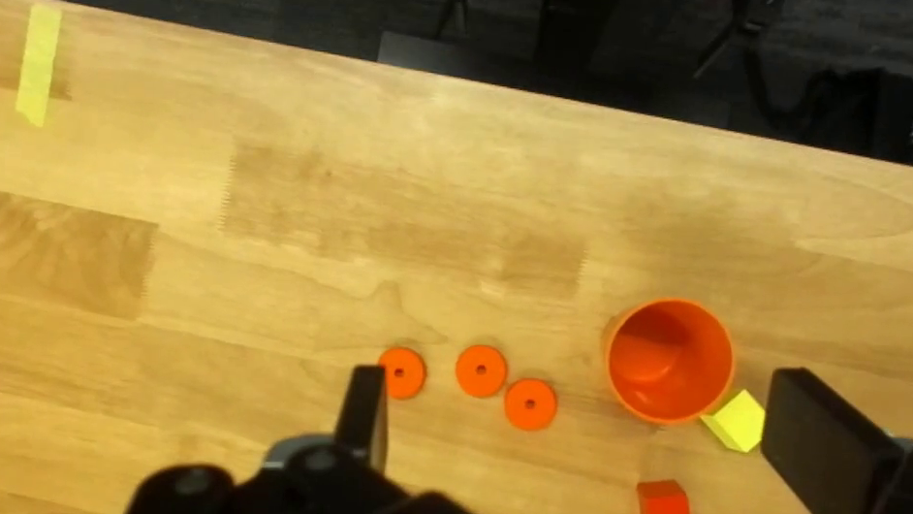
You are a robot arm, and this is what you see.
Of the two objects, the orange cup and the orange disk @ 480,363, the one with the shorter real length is the orange disk.
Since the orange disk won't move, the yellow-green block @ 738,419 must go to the left in the image to meet it.
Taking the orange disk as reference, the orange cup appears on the right side in the photo.
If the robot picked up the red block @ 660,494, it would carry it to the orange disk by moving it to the left in the frame.
